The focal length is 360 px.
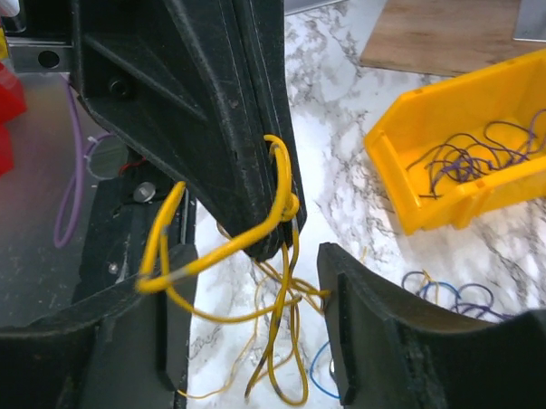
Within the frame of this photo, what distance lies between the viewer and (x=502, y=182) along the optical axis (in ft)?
0.90

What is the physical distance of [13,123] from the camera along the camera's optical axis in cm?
59.3

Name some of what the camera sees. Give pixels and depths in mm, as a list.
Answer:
- yellow bin (468, 156): 368 mm

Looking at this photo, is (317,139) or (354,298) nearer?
(354,298)

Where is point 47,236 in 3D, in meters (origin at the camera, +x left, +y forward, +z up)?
(0.291, 0.452, -0.041)

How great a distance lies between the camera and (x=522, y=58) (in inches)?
12.97

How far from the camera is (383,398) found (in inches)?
2.71

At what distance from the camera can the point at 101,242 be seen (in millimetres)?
428

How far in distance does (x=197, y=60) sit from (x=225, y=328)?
305 millimetres

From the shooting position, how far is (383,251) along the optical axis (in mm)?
347

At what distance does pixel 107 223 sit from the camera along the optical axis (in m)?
0.44

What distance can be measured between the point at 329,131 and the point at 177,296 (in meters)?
0.36

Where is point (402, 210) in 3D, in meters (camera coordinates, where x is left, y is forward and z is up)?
(-0.120, 0.329, -0.005)

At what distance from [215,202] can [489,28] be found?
504 millimetres

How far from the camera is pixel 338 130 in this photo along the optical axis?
0.43 m

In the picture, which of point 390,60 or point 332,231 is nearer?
point 332,231

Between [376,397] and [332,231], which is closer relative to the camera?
[376,397]

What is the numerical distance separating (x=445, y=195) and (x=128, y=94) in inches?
10.04
